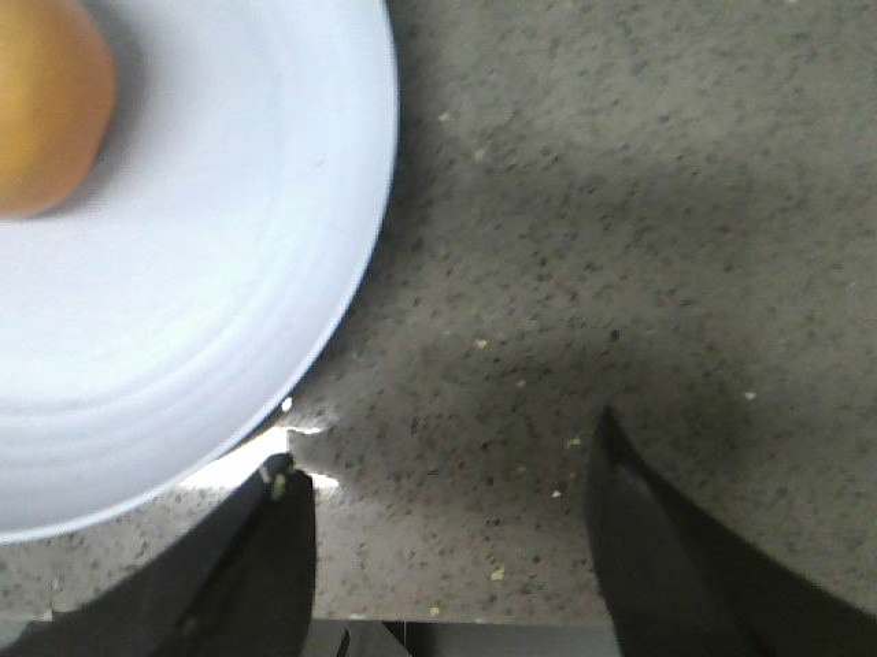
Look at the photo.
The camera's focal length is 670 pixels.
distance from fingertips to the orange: 15.4 cm
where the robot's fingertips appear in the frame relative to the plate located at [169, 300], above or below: below
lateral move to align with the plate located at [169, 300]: 8.8 cm to the left
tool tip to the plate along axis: 10.5 cm
